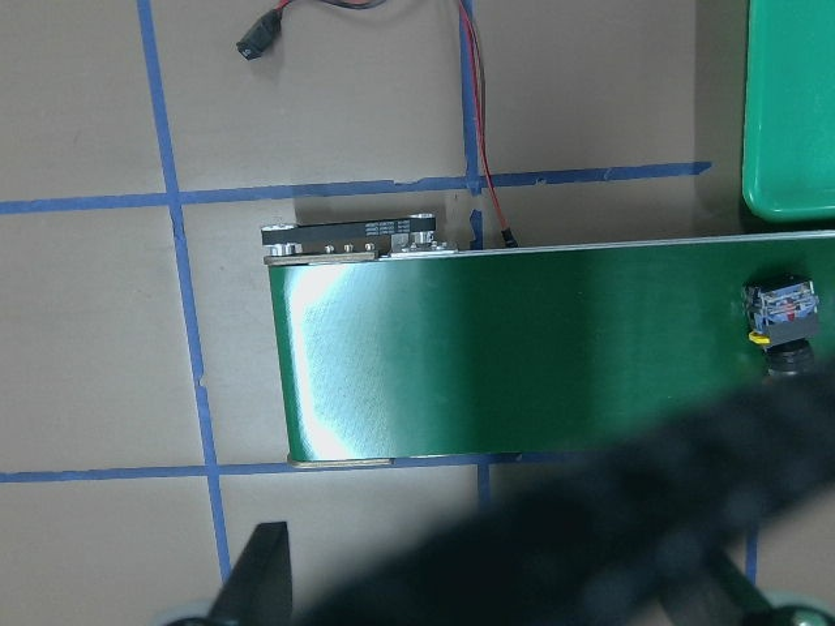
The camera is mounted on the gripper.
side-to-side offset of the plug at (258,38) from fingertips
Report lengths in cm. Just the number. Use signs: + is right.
-13.3
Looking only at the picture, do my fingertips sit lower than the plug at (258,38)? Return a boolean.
True
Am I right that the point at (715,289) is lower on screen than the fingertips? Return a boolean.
False
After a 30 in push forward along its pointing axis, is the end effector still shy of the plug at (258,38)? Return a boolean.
False
